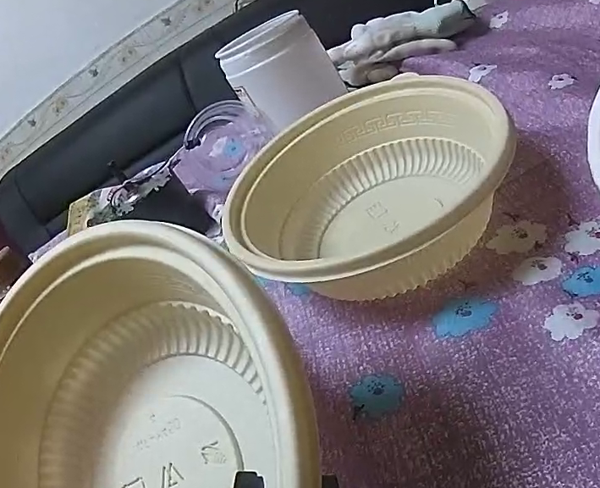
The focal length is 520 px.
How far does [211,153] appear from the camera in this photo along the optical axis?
1.372 feet

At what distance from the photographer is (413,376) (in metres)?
0.189

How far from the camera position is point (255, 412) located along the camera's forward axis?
15.3 cm

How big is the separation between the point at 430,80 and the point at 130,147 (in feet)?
4.446

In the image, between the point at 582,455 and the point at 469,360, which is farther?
the point at 469,360

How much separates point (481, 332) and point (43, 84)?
5.970 ft

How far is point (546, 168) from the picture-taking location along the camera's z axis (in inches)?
9.80

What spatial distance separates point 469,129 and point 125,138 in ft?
4.533

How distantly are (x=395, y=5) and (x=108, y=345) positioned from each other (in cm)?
139.1

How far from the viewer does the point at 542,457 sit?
0.135 m

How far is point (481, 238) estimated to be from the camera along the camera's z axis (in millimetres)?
232

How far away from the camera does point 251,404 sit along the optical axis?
155 millimetres

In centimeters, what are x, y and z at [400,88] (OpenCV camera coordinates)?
(5.6, -8.9, 28.3)

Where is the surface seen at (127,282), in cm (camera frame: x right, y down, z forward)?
(-5.5, 1.1, 16.2)

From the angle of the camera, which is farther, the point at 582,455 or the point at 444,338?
the point at 444,338

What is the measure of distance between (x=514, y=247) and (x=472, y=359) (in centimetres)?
6.4

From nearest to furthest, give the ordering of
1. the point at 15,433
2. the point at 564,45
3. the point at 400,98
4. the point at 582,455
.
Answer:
the point at 582,455
the point at 15,433
the point at 400,98
the point at 564,45

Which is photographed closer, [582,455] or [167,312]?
[582,455]

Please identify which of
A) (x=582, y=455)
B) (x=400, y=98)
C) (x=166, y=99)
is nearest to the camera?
(x=582, y=455)

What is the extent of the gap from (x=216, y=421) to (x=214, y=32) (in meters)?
1.474

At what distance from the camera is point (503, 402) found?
0.159m

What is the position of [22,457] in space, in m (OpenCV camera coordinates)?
(-0.105, 0.076, 0.164)

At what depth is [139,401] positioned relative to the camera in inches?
6.94
